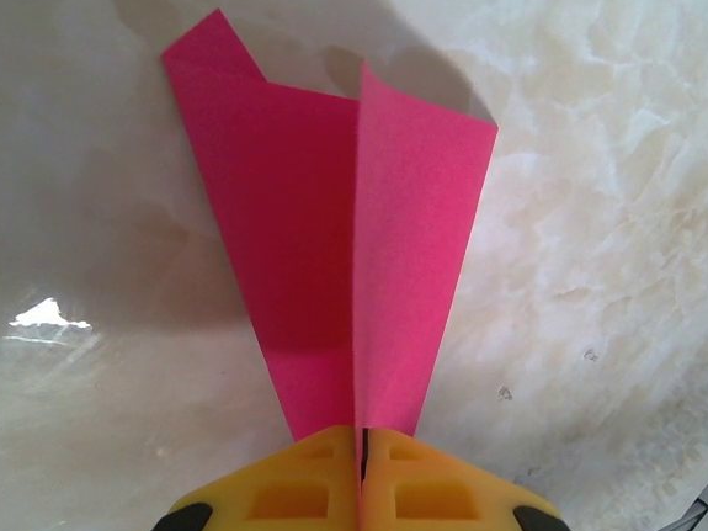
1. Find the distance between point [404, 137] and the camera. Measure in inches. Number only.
4.3
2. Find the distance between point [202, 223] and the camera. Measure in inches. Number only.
3.8
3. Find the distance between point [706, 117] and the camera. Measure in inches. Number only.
6.8
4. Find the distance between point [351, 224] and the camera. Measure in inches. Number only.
4.4
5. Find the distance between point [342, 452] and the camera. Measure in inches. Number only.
3.1
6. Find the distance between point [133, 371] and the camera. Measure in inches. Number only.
4.1
